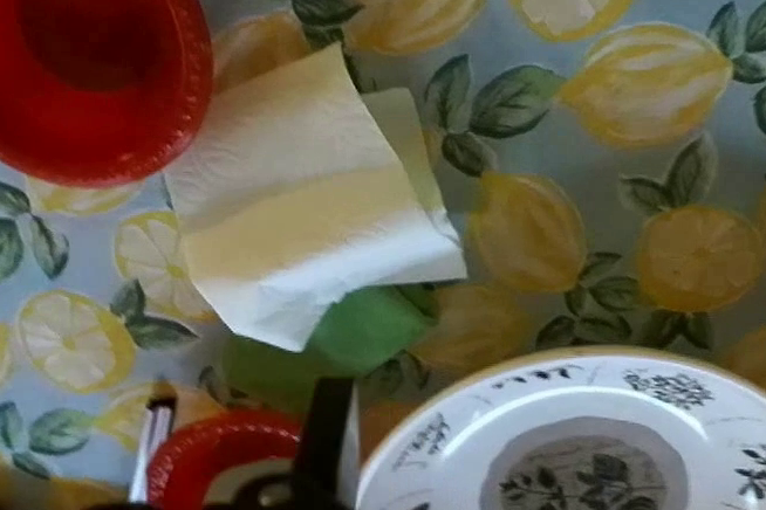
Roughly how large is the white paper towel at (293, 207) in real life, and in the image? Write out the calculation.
Actual size ≈ 14.5 cm
Edges: (184, 254), (425, 151)
Apparent size = sqrt((425 - 184)^2 + (254 - 151)^2) = 262 px
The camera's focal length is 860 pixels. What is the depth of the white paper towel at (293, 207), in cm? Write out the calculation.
Distance from the camera = focal length * actual size / apparent size = 860 * 14.5 / 262 = 47.6 cm
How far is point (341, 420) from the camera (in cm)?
13.9
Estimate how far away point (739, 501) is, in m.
0.600
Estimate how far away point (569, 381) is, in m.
0.551
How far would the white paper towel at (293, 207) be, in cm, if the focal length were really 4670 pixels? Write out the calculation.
Distance from the camera = focal length * actual size / apparent size = 4670 * 14.5 / 262 = 258.5 cm
